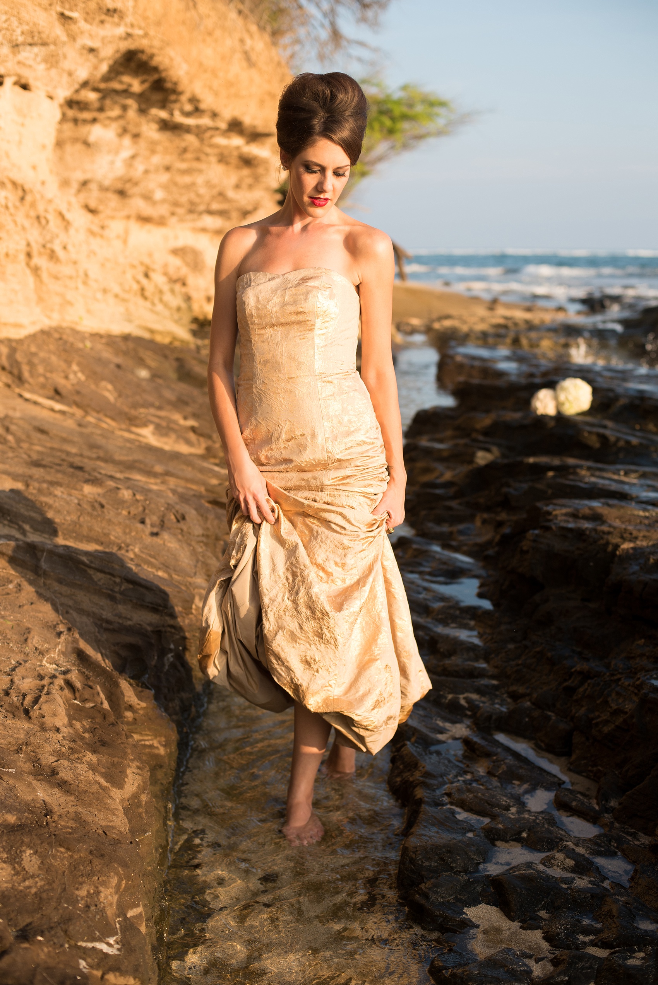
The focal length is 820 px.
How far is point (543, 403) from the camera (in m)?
7.81
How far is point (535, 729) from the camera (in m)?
3.58
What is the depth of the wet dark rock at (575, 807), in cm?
307.2
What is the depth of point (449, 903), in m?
2.56
